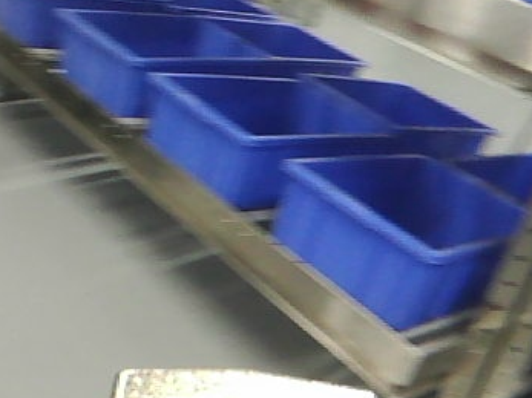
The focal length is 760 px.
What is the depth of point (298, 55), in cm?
219.3
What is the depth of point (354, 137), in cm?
161.6
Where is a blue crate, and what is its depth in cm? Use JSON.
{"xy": [336, 213], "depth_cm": 134.3}
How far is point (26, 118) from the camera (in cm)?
233.5
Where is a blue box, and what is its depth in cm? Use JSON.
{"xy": [227, 129], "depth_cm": 148.2}
